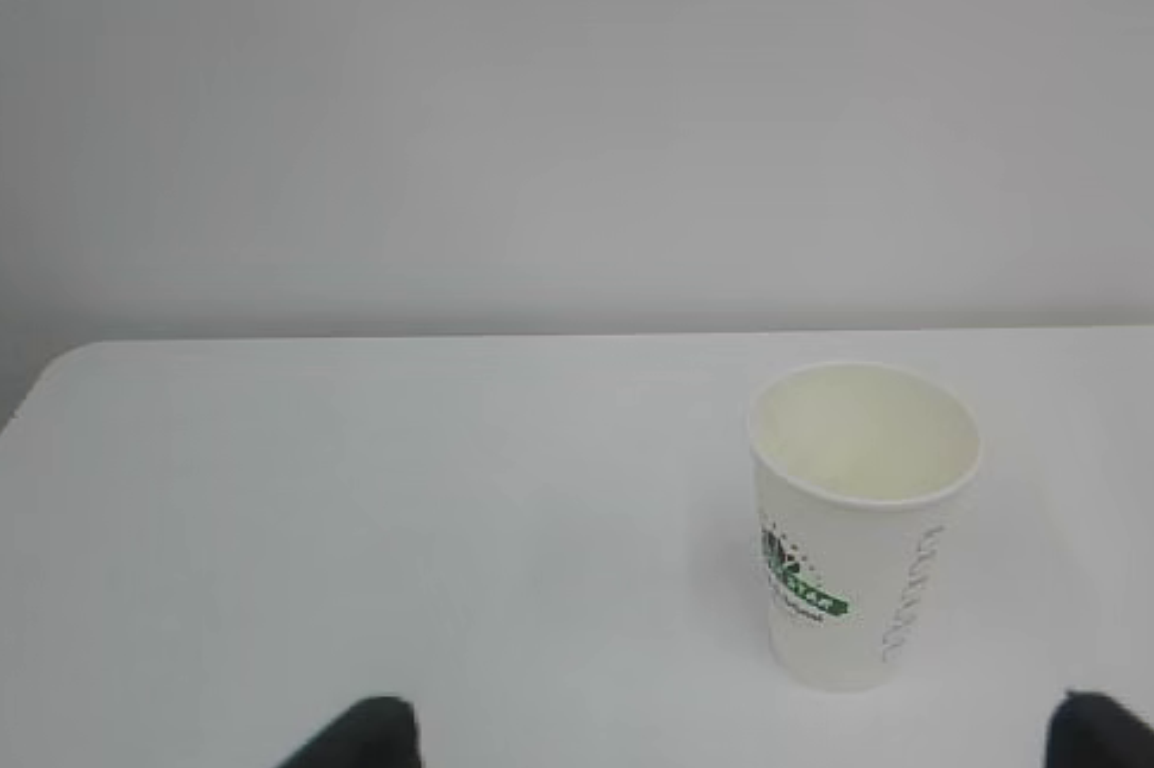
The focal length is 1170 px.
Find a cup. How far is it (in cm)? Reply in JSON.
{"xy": [867, 452], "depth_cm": 47.6}
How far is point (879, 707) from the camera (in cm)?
47.4
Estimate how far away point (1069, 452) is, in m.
0.598
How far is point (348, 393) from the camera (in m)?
0.645
